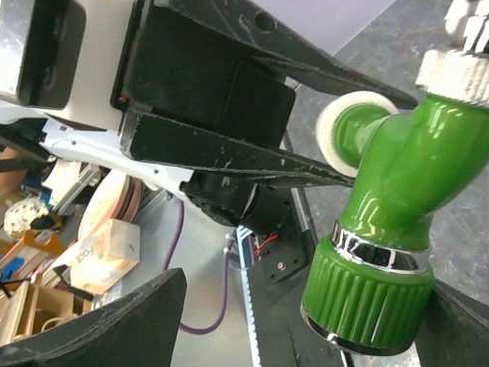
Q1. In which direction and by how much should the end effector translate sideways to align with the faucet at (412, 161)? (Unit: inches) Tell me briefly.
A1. About 1.2 inches right, I think.

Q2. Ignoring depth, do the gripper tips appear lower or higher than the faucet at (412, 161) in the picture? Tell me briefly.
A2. In the picture, the gripper tips appear lower than the faucet at (412, 161).

